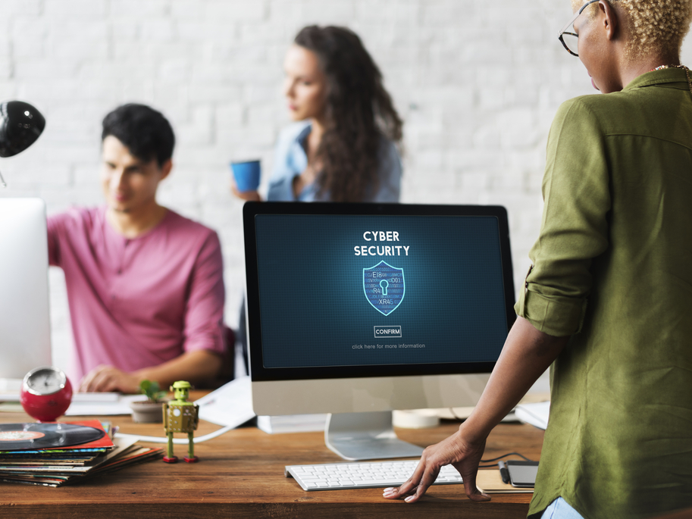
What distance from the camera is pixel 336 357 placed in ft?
3.71

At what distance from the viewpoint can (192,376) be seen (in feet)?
7.19

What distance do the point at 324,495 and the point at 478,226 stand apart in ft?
2.04

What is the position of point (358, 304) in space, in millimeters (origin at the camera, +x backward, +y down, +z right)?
(-1162, 83, 22)

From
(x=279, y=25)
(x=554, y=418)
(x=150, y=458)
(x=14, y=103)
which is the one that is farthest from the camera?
(x=279, y=25)

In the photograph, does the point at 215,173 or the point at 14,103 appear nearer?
the point at 14,103

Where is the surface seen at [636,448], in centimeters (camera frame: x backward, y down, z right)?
(-71, 21, 33)

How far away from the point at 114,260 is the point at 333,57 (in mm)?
1230

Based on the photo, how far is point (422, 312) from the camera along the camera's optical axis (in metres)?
1.19

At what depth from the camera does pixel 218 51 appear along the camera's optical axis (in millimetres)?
2681

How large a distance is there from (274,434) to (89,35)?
2083 millimetres

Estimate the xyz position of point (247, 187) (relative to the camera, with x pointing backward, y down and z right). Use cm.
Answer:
(-218, -25, -34)

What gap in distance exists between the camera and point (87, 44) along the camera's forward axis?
2635 millimetres

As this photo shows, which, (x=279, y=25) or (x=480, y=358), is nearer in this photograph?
(x=480, y=358)

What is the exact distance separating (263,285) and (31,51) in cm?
209

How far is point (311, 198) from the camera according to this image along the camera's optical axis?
105 inches

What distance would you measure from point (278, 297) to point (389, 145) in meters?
1.73

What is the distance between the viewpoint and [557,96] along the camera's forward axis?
9.38 ft

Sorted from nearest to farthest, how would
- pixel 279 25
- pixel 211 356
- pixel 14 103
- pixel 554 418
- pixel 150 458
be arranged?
pixel 554 418
pixel 150 458
pixel 14 103
pixel 211 356
pixel 279 25

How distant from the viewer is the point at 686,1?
766 mm

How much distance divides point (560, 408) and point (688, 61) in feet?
8.79

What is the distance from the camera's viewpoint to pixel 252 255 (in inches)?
44.9

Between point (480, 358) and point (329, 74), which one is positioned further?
point (329, 74)
